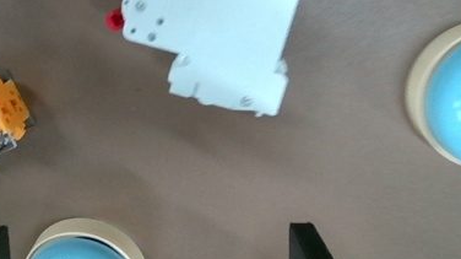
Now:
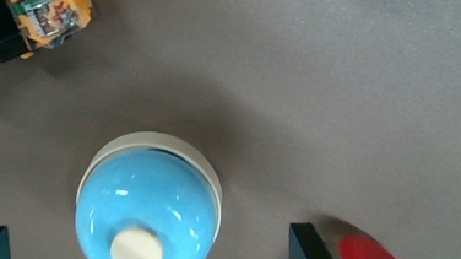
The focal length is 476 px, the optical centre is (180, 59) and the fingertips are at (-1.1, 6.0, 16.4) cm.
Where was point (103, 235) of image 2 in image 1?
out of view
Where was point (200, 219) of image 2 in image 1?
out of view
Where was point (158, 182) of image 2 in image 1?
out of view
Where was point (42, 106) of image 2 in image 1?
out of view
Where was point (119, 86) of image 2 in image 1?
[57, 180]
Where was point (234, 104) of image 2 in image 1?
[154, 196]
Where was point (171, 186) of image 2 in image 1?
out of view
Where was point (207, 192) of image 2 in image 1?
out of view
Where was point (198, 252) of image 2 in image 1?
out of view
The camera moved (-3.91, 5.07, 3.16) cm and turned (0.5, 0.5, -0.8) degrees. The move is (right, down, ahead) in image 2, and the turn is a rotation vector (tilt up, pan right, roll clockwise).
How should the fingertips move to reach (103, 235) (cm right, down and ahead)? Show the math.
In image 1: out of view, so can't triangulate
Depth ≈ 18.3 cm
Right of the camera = (x - centre x) * depth / focal length = (103 - 180) * 18.3 / 476 = -3.0 cm
Down from the camera = (y - centre y) * depth / focal length = (235 - 59) * 18.3 / 476 = 6.8 cm
From the fingertips = (right, down, depth) - fingertips = (-3.0, 6.8, 18.3) - (-1.1, 6.0, 16.4) = (-1.9, 0.8, 1.9) cm
Between the fingers? no
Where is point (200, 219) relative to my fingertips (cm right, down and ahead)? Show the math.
In image 1: out of view, so can't triangulate
Depth ≈ 18.4 cm
Right of the camera = (x - centre x) * depth / focal length = (200 - 180) * 18.4 / 476 = 0.8 cm
Down from the camera = (y - centre y) * depth / focal length = (219 - 59) * 18.4 / 476 = 6.2 cm
From the fingertips = (right, down, depth) - fingertips = (0.8, 6.2, 18.4) - (-1.1, 6.0, 16.4) = (1.9, 0.2, 2.0) cm
Between the fingers? no
